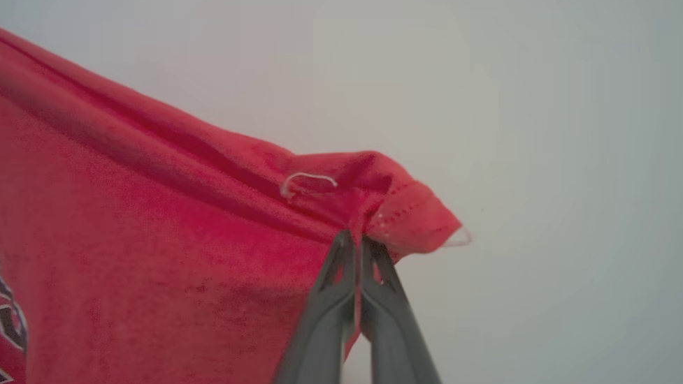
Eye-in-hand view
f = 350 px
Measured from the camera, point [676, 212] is 19.0cm away.
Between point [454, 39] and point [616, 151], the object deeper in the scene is point [454, 39].
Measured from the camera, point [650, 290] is 20.1cm away.
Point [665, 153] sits 18.9cm from the camera.
